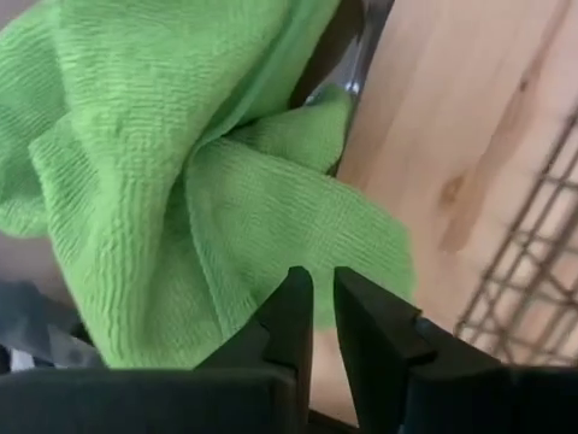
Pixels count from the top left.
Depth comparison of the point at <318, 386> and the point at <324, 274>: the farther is the point at <318, 386>.
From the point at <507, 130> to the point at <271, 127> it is 123 millimetres.
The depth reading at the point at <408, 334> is 67 millimetres.
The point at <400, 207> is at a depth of 206 millimetres.
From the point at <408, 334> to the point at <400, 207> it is 147 millimetres.
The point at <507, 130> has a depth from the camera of 191 millimetres.
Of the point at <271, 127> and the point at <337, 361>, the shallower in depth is the point at <271, 127>.
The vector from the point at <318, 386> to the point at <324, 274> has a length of 141 millimetres.
